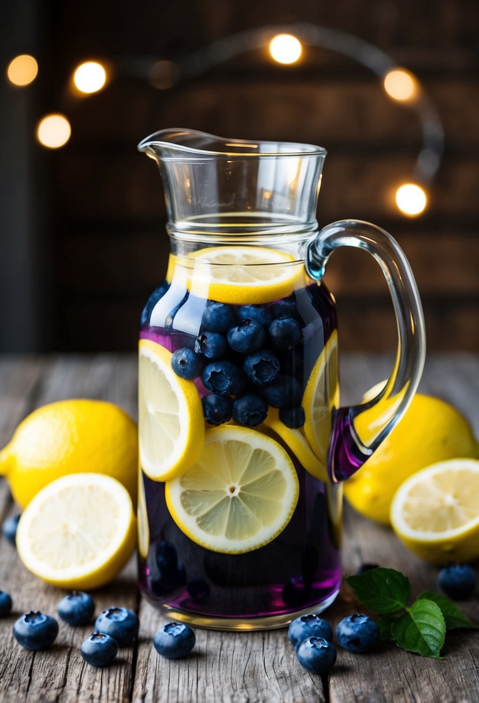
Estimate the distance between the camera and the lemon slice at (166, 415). Roughly 21.5 inches
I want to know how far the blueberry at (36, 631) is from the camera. Roughly 20.9 inches
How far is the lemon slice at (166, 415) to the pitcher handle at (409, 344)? Roughly 4.5 inches
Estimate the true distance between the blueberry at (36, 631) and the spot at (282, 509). Roughly 4.8 inches
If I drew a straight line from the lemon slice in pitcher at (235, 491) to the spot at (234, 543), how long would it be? Roughly 0.9 inches
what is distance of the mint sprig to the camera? Roughly 21.4 inches
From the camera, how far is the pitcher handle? Roughly 21.6 inches
